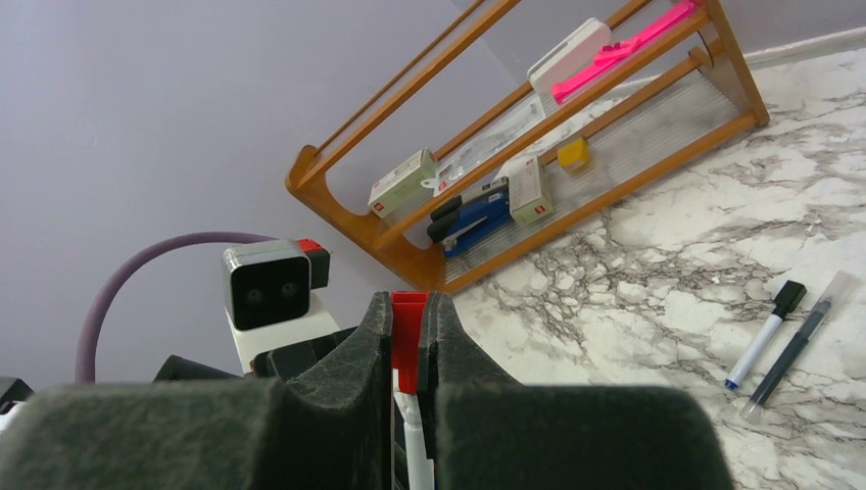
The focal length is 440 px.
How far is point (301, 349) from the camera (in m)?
0.223
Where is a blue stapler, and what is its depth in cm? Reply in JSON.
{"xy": [467, 222], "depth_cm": 72.1}
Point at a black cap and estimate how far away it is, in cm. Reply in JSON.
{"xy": [791, 293], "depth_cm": 35.8}
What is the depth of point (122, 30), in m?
0.572
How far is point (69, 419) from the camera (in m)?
0.032
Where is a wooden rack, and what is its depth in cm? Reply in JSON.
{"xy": [702, 96], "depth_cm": 57.9}
